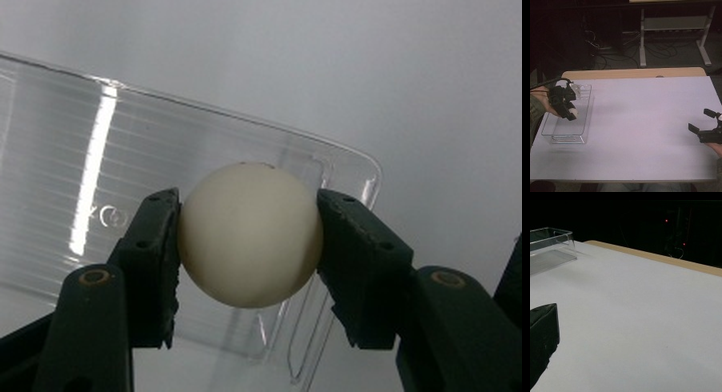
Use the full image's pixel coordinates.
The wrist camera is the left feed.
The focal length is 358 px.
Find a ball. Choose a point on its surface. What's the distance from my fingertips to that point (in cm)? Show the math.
Where the fingertips would meet: pixel (247, 218), depth ≈ 11.4 cm
Ball: pixel (250, 235), depth ≈ 7.6 cm
Forward = object depth - fingertip depth = 7.6 - 11.4 = -3.8 cm
Right of the fingertips ≈ -0.2 cm
Down from the fingertips ≈ 0.1 cm
Total distance = sqrt(forward^2 + right^2 + down^2) = sqrt((-3.8)^2 + (-0.2)^2 + 0.1^2) = 3.8 cm
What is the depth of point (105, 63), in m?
0.23
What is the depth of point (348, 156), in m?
0.23
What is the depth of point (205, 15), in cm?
22.0
